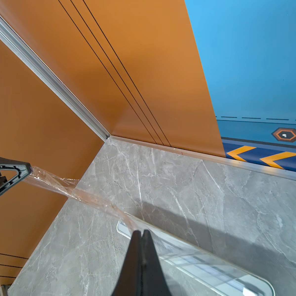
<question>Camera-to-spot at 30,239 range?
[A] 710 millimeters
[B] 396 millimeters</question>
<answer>[A] 710 millimeters</answer>
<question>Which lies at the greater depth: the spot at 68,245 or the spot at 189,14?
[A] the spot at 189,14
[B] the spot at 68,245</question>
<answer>[B] the spot at 68,245</answer>
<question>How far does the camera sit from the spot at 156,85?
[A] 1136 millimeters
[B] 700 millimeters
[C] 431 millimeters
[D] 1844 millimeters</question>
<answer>[C] 431 millimeters</answer>
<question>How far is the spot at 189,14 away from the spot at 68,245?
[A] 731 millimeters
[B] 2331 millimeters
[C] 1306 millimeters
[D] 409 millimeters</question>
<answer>[A] 731 millimeters</answer>
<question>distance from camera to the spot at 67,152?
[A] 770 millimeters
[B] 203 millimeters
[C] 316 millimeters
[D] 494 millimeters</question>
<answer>[A] 770 millimeters</answer>
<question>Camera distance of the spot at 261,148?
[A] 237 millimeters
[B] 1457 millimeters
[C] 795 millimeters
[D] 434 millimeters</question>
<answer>[D] 434 millimeters</answer>
